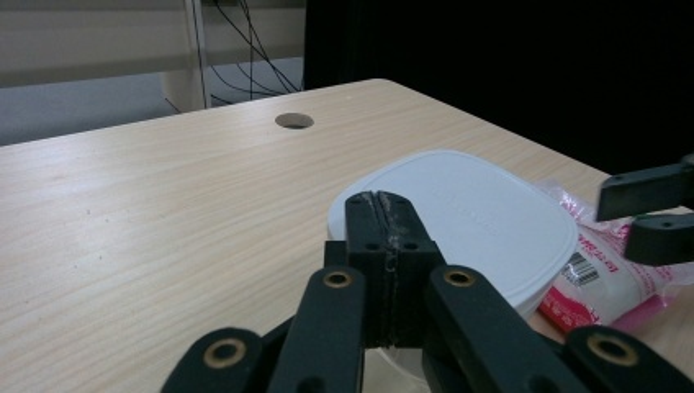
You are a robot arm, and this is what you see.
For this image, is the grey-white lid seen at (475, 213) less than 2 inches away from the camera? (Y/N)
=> N
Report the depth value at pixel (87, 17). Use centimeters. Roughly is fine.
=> About 118 centimeters.
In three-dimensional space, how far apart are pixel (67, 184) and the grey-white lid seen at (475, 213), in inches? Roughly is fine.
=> They're about 13 inches apart.
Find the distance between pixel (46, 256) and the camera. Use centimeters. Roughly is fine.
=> Somewhere near 24 centimeters.
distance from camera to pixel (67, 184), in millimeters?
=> That's 301 millimeters.
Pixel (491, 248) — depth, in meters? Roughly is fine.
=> 0.11 meters or so.
